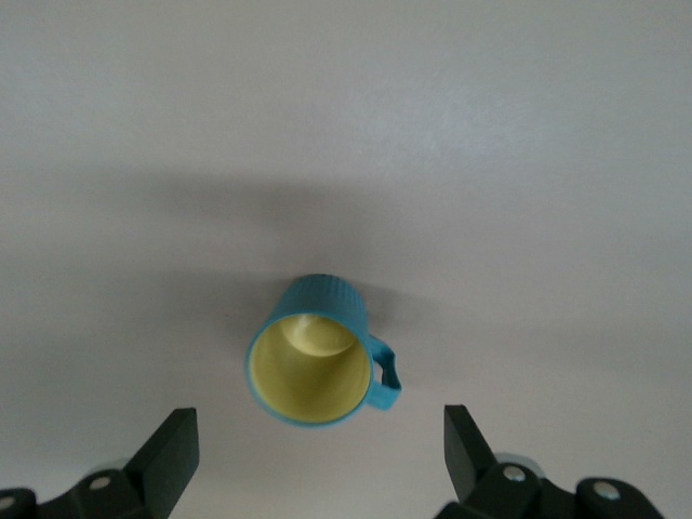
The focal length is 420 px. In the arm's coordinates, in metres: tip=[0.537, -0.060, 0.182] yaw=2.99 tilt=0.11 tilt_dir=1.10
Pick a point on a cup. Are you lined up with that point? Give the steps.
Cup: at (314, 354)
Spot straight below the gripper: (336, 312)
Error right in the image ≈ -0.024 m
Error up in the image ≈ -0.062 m
Image right, in the arm's axes = (cos(yaw), sin(yaw)) = (cos(2.99), sin(2.99)) = (-0.989, 0.151)
Image up, in the arm's axes = (-sin(yaw), cos(yaw)) = (-0.151, -0.989)
Move = error right × image right + error up × image up = -0.024 × (-0.989, 0.151) + (-0.062) × (-0.151, -0.989) = (0.033, 0.058) m
Target = tip + move = (0.537, -0.060) + (0.033, 0.058) = (0.570, -0.002) m
Length of the move = √(0.033² + 0.058²) = 0.067 m
Lined up (within 0.02 m)? 0.067 ≥ 0.02, so no
